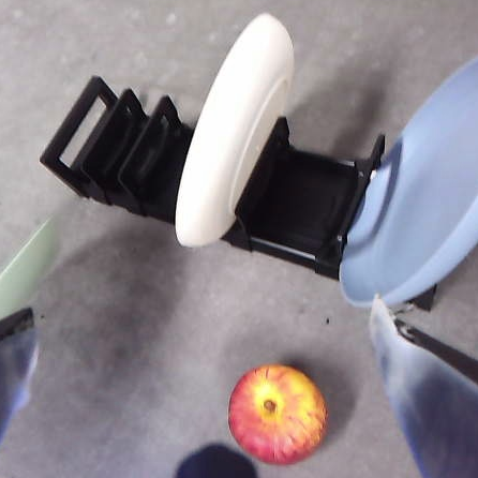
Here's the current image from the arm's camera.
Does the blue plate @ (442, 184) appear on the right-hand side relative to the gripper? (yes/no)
yes

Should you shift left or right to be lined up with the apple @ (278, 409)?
right

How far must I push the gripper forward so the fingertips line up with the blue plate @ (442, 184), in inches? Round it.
9 inches

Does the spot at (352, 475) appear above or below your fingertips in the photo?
below

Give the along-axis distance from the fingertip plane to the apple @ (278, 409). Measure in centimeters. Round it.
16 centimeters

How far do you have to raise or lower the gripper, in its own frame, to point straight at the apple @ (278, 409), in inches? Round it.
down by 7 inches

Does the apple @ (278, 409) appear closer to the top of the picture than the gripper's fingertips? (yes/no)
no

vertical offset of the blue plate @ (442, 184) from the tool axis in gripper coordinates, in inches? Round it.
down by 1 inch

